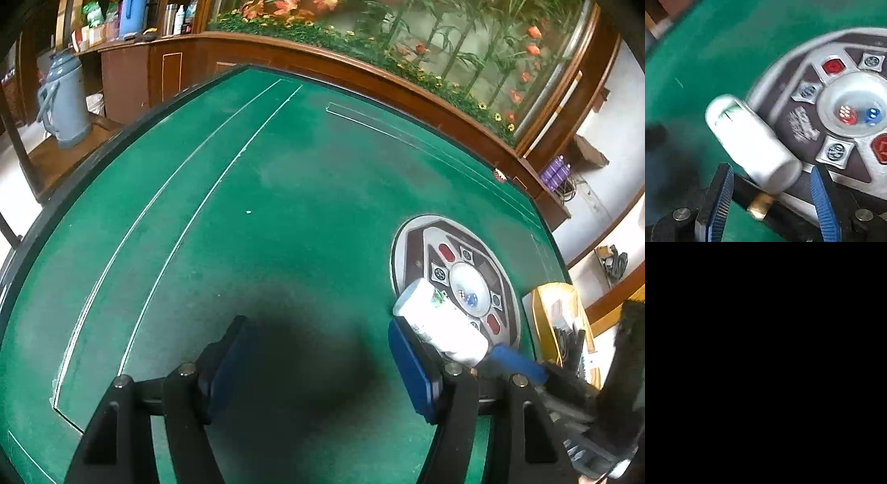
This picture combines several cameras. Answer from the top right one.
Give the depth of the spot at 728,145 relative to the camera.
6.4in.
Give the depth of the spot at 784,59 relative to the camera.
9.4in.
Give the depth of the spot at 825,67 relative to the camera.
8.1in.
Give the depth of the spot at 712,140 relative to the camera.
8.4in.
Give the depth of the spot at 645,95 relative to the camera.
12.6in.
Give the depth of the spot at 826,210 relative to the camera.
3.4in.
